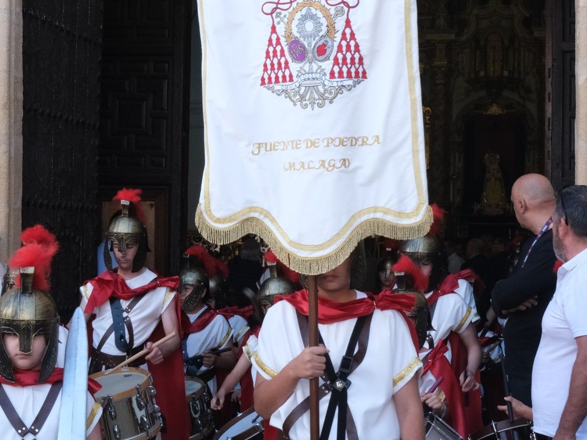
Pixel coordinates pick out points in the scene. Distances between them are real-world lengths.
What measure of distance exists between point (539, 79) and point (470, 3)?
5.93ft

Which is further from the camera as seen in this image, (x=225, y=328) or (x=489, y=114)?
(x=489, y=114)

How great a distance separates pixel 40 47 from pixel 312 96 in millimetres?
4218

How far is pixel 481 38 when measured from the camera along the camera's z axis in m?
20.9

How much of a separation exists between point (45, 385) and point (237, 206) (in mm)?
927

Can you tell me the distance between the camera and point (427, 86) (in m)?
21.1

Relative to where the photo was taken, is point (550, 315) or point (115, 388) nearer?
point (550, 315)

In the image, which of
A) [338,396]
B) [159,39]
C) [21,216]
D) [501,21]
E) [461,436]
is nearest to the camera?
[338,396]

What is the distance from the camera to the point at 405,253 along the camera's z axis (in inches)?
269

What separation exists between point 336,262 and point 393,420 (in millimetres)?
584

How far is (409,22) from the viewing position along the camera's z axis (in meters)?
3.98

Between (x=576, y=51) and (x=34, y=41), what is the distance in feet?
11.1

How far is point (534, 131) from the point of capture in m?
21.2

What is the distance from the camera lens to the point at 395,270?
610 cm

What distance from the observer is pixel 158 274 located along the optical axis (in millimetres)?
11198

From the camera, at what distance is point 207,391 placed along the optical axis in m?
7.28

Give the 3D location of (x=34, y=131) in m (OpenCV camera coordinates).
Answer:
(-1.69, -0.58, 7.71)

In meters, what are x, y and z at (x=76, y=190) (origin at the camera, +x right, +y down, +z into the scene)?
(-1.53, -0.21, 8.34)

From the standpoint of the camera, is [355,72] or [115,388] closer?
[355,72]

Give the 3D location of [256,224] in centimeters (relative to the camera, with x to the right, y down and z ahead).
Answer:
(-13, 2, 402)

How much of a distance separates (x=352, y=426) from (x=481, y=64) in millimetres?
17663

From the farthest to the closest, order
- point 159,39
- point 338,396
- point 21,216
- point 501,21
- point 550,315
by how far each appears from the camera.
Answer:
point 501,21, point 159,39, point 21,216, point 550,315, point 338,396

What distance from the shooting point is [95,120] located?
861 centimetres
